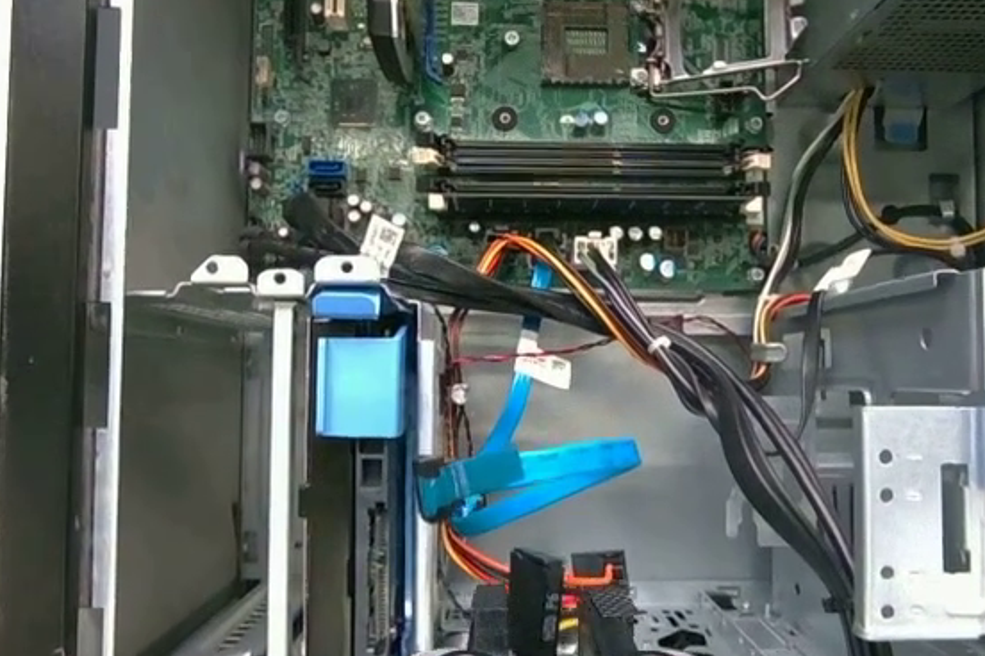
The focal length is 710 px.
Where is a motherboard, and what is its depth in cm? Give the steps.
Pixel: (466, 70)
Opposite edges: (251, 84), (768, 103)
Apparent size = √((768 - 251)² + (103 - 84)²) = 517 px
Actual size ≈ 24.4 cm
Distance = focal length × actual size / apparent size = 710 × 24.4 / 517 = 33.5 cm
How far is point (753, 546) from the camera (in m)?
0.343
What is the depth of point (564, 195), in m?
0.307
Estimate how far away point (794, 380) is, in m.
0.297
